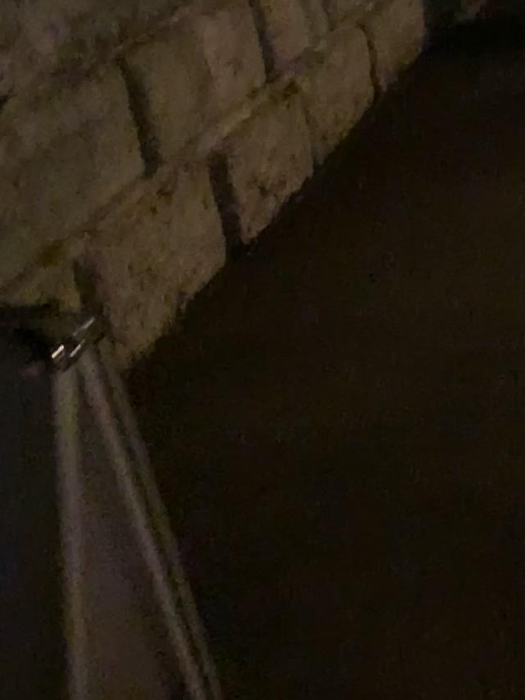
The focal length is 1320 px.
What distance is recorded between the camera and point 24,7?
3512mm

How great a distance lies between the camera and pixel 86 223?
3.72 metres

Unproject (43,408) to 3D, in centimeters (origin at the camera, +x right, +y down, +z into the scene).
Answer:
(-17, 4, 104)

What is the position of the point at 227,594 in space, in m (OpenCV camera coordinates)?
(-0.07, 0.49, 2.75)

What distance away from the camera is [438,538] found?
2845mm

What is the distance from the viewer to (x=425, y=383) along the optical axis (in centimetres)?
357

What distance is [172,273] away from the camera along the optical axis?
4.26 meters

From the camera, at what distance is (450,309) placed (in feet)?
13.2

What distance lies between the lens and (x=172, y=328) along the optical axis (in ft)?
13.6

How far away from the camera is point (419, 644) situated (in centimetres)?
251

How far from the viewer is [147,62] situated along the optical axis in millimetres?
4173
